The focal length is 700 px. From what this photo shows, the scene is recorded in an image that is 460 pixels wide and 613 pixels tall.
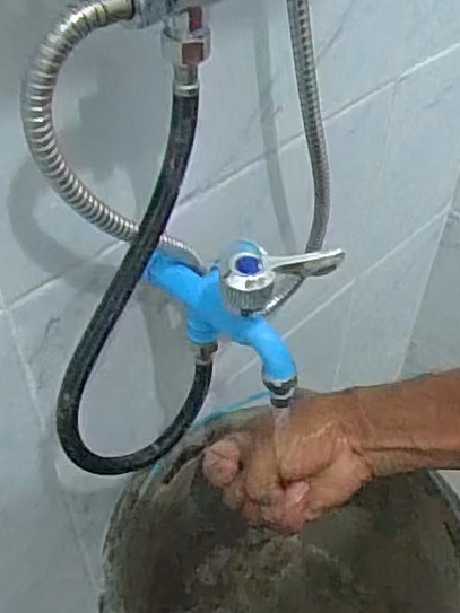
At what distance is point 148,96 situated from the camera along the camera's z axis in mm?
367

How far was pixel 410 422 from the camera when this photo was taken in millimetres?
459

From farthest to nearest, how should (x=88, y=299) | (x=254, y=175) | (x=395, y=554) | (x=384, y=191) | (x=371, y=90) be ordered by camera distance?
(x=384, y=191) > (x=395, y=554) > (x=371, y=90) > (x=254, y=175) > (x=88, y=299)

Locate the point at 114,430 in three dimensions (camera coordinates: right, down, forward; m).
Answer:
(-0.094, 0.102, 0.580)

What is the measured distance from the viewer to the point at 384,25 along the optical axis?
52.1 cm

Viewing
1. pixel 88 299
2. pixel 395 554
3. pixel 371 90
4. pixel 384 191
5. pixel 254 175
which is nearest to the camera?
pixel 88 299

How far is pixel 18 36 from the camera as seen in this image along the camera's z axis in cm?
32.5

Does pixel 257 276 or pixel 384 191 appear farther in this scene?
pixel 384 191

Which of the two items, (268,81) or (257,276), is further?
(268,81)

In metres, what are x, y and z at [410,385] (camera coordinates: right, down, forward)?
(0.121, 0.053, 0.467)

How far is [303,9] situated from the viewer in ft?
1.42

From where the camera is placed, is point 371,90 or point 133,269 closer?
point 133,269

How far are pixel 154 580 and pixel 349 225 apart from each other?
373 millimetres

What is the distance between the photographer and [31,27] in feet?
1.07

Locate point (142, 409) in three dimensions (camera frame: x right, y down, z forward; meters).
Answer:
(-0.071, 0.084, 0.579)

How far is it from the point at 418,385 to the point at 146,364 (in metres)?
0.21

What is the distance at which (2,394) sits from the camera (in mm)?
442

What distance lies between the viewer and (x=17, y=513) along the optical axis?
53.5 centimetres

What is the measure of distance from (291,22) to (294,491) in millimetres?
312

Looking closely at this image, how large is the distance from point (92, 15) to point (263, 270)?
0.540 ft

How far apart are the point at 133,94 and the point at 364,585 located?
1.515ft

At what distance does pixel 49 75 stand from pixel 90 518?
423 millimetres

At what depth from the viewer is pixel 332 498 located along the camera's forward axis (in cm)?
49.0
